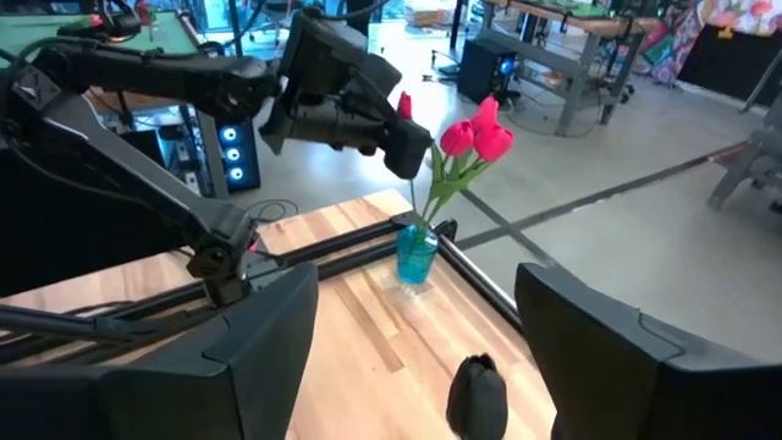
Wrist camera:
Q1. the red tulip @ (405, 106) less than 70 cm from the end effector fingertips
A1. yes

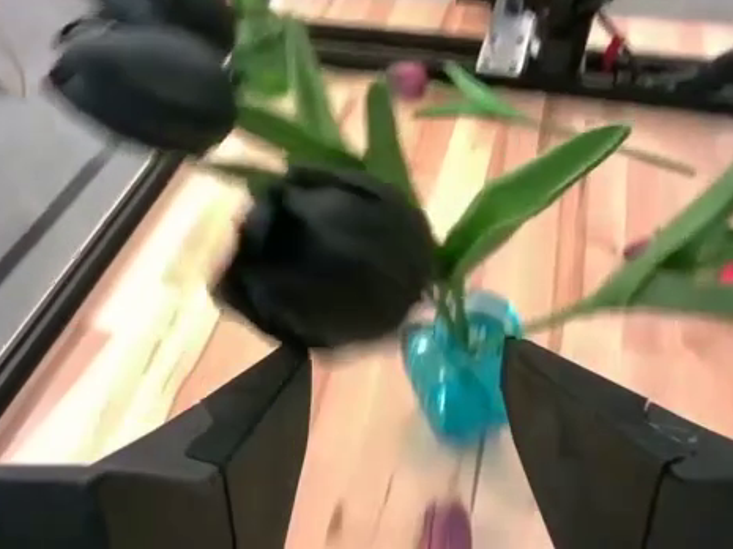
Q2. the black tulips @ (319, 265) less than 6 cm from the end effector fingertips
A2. yes

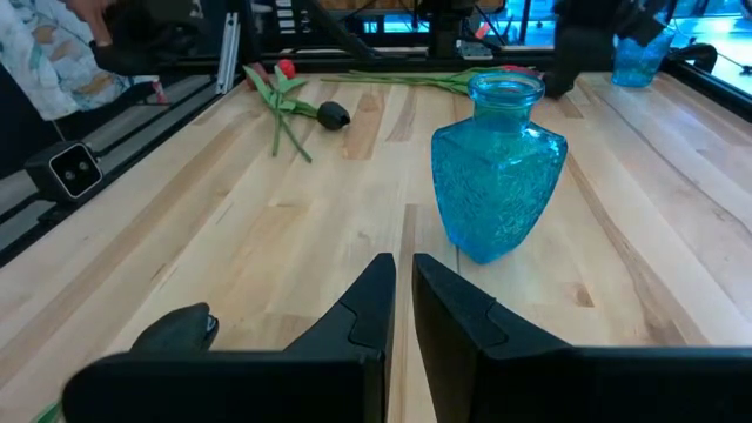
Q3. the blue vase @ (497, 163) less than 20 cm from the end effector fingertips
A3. yes

